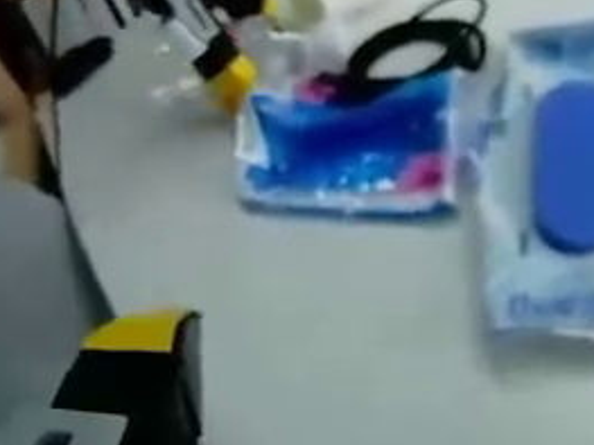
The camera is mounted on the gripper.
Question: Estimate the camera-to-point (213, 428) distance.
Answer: 22.2 centimeters.

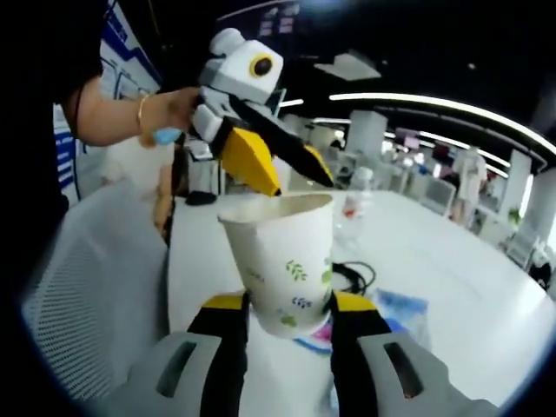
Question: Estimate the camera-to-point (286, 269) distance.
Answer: 7.6 centimeters.

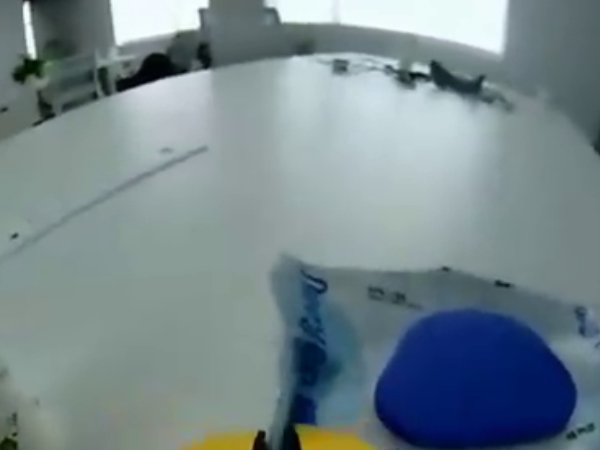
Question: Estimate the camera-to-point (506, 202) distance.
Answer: 30.8 centimeters.

